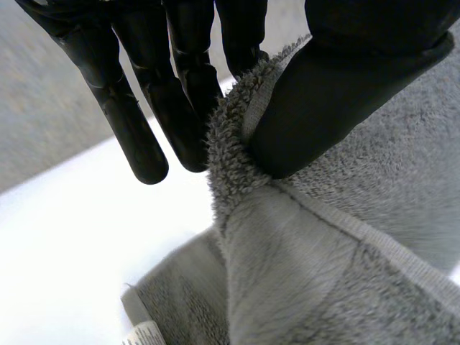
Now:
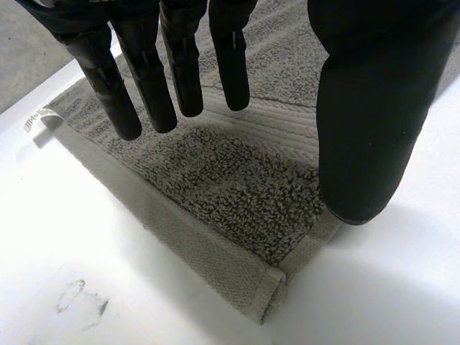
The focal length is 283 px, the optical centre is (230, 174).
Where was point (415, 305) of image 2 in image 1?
out of view
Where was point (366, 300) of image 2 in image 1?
out of view
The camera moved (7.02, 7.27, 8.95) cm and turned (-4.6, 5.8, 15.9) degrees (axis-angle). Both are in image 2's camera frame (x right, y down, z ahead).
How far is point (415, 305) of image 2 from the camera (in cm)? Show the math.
Same point in image 1: out of view, so can't triangulate
Depth by eye ≈ 10.4 cm
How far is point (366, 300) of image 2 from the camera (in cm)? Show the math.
Same point in image 1: out of view, so can't triangulate
Depth by eye ≈ 10.9 cm
